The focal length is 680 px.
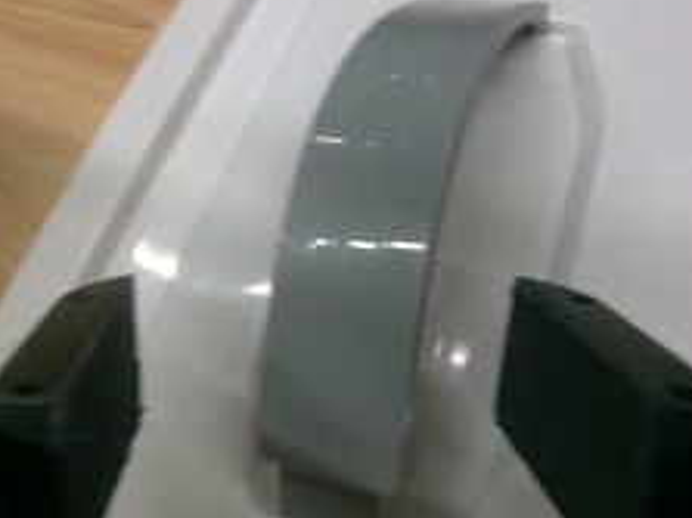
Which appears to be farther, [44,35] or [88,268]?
[44,35]

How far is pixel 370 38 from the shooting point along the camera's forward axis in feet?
0.401

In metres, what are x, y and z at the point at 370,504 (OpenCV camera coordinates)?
(0.004, 0.040, 0.108)

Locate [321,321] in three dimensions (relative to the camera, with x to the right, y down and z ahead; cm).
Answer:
(-0.4, 0.9, 10.2)

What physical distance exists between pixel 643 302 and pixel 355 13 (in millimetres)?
106

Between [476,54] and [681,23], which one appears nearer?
[476,54]

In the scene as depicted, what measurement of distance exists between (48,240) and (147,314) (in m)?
0.032

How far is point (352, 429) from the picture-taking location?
0.103 m

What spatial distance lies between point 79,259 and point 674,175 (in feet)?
0.437

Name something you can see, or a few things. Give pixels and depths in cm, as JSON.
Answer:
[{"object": "grey handle", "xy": [373, 299], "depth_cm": 10.1}, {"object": "white lid", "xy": [684, 125], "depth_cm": 16.3}]

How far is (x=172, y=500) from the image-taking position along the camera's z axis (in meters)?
0.127

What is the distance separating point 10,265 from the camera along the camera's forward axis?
157mm

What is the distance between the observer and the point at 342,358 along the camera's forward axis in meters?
0.102

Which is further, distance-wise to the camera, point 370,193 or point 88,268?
point 88,268

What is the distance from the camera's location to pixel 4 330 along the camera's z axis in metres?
0.143

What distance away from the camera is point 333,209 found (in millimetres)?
105

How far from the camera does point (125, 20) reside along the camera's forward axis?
0.198 metres

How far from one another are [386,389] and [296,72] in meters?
0.107
